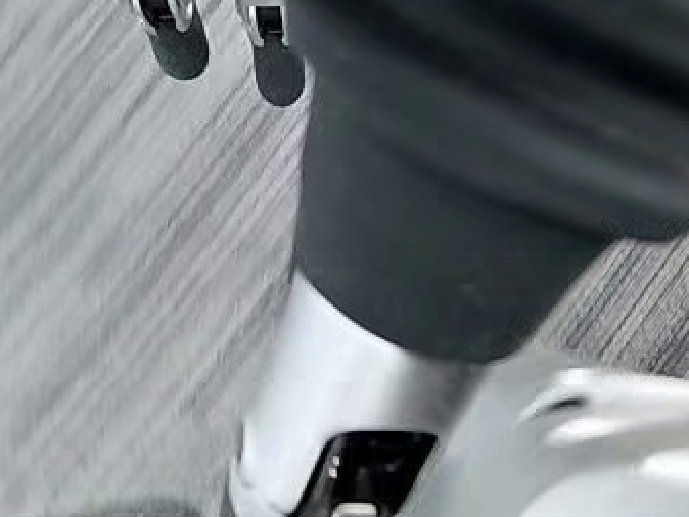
(1) How far from the camera would you say point x=416, y=299 is? Round it.
Solution: about 0.06 m
(2) For this image, determine the depth of point x=142, y=152. Round it.
Solution: about 0.60 m
(3) how far between point x=595, y=301 and point x=43, y=354
Round it.
Solution: about 0.52 m
(4) 0.4 m: is point x=614, y=340 farther than that from the camera?
Solution: yes
(5) how far away is point x=595, y=301 from the camera in this shot
Round it.
Solution: about 0.62 m
(6) Determine whether point x=653, y=280 is positioned at a distance of less than 0.38 m from the camera.
Solution: no
(7) camera to point x=156, y=168 distance pls
Round it.
Solution: about 0.60 m
(8) depth from camera for point x=43, y=354
Round it.
Solution: about 0.58 m
